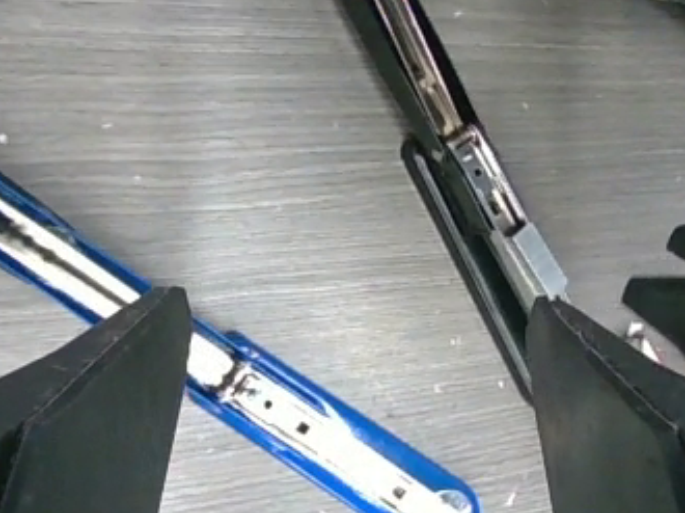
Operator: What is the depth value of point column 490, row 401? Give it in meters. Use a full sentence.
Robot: The distance between the lens and point column 490, row 401 is 0.386 m.
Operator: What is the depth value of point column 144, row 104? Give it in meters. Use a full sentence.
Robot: The distance between the lens and point column 144, row 104 is 0.310 m.
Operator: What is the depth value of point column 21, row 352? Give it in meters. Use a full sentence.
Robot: The distance between the lens and point column 21, row 352 is 0.304 m.
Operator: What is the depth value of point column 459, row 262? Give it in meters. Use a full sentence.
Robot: The distance between the lens and point column 459, row 262 is 0.360 m.
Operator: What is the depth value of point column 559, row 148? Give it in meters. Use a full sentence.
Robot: The distance between the lens and point column 559, row 148 is 0.386 m.
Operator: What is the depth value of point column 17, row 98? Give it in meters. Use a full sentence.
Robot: The distance between the lens and point column 17, row 98 is 0.293 m.
